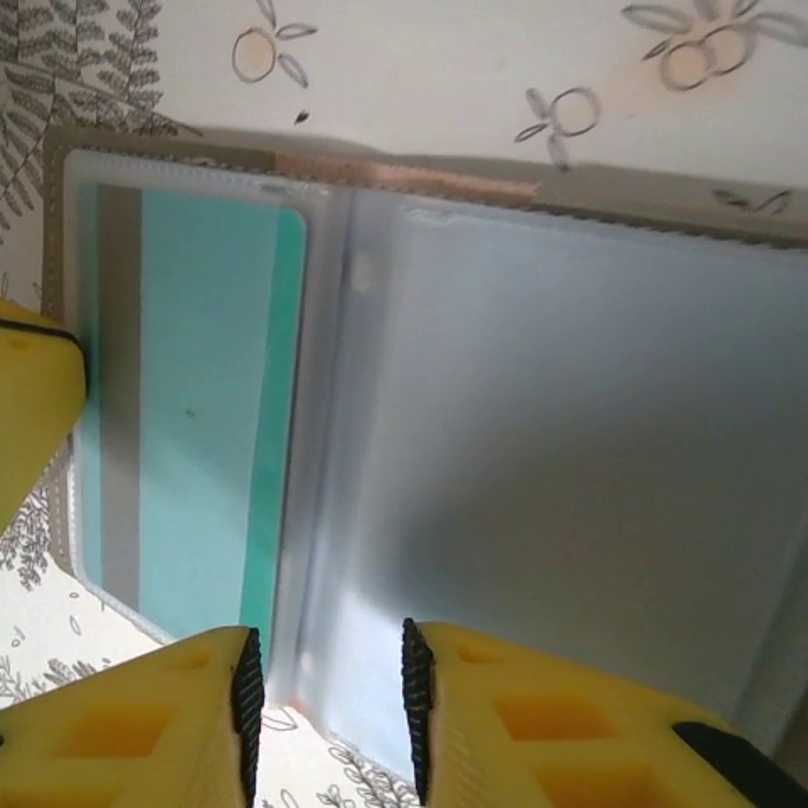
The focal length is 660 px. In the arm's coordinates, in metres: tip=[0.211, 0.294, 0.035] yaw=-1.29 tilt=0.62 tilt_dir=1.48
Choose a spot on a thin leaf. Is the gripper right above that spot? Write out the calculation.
Thin leaf: pixel (788, 29)
Where the gripper would land: (384, 605)
Error right in the picture ≈ 0.045 m
Error up in the picture ≈ 0.079 m
Picture right, in the arm's axes = (cos(yaw), sin(yaw)) = (cos(-1.29), sin(-1.29)) = (0.277, -0.961)
Picture up, in the arm's axes = (-sin(yaw), cos(yaw)) = (0.961, 0.277)
Move = error right · picture right + error up · picture up = 0.045 · (0.277, -0.961) + 0.079 · (0.961, 0.277) = (0.088, -0.021) m
New position = tip + move = (0.211, 0.294) + (0.088, -0.021) = (0.299, 0.273) m
Distance to move = √(0.088² + (-0.021)²) = 0.090 m
Lined up (within 0.02 m)? 0.090 ≥ 0.02, so no
